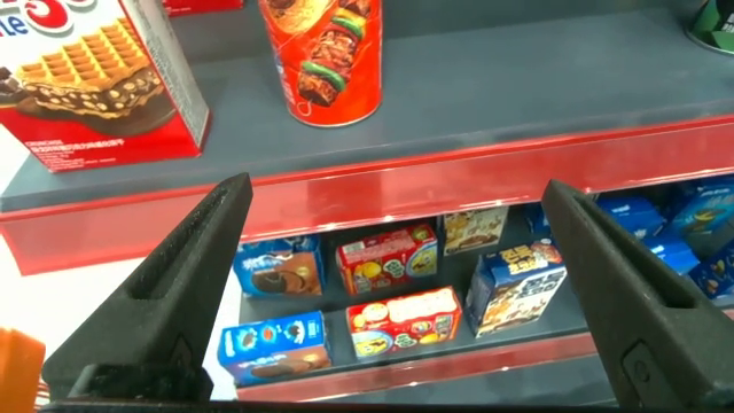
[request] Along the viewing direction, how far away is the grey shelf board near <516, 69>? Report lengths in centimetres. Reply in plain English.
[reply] The grey shelf board near <516, 69> sits about 27.8 centimeters away.
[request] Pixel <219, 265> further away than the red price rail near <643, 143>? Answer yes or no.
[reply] no
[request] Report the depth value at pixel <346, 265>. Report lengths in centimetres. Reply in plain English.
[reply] It's 54.8 centimeters away.
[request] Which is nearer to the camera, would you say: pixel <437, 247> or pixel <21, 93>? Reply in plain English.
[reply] Pixel <21, 93> is closest.
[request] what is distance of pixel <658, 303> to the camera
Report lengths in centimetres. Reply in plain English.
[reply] Maybe 7.9 centimeters.
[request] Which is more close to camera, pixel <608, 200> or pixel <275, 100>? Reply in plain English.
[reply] pixel <275, 100>
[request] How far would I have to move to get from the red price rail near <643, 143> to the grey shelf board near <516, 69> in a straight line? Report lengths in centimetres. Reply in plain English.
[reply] It comes to 10.0 centimeters.
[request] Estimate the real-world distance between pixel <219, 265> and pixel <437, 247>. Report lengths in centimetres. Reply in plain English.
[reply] Roughly 53.9 centimeters in a straight line.
